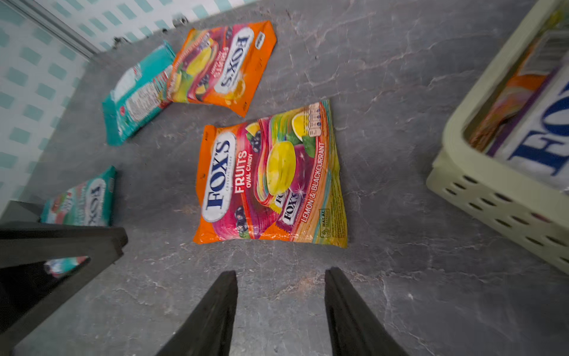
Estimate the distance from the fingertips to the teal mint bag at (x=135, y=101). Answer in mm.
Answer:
around 383 mm
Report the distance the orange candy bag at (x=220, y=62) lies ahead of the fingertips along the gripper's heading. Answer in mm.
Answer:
around 262 mm
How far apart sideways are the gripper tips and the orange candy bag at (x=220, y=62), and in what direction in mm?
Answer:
90 mm left
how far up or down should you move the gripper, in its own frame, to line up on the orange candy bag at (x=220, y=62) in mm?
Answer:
93 mm up
